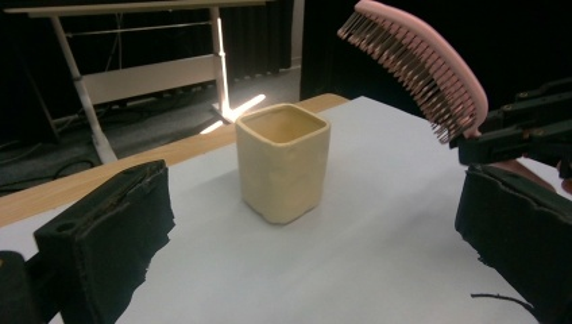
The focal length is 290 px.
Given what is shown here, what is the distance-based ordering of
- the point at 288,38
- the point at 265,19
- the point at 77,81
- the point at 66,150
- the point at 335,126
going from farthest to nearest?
the point at 288,38 → the point at 265,19 → the point at 66,150 → the point at 77,81 → the point at 335,126

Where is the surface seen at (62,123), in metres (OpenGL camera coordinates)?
(-1.289, 0.223, -1.683)

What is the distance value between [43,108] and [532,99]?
1678 millimetres

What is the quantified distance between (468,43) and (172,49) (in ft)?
5.222

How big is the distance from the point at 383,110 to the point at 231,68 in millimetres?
1923

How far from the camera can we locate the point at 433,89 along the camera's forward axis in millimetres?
194

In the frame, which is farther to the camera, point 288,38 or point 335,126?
point 288,38

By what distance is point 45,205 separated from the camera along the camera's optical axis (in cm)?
37.4

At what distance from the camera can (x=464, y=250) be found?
0.317 m

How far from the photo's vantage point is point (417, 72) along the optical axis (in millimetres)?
190

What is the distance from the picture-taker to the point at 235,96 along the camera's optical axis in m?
2.197

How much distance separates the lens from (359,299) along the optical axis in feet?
0.873

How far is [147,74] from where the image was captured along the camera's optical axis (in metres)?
1.577

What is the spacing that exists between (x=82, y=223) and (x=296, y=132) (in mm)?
311

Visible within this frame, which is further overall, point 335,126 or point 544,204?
point 335,126

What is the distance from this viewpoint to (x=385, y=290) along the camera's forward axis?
274 mm

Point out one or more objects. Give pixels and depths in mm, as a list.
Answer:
- brush (418, 64): 186 mm
- cup (282, 161): 280 mm

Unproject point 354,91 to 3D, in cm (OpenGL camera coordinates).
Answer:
(31.5, 32.1, -132.3)
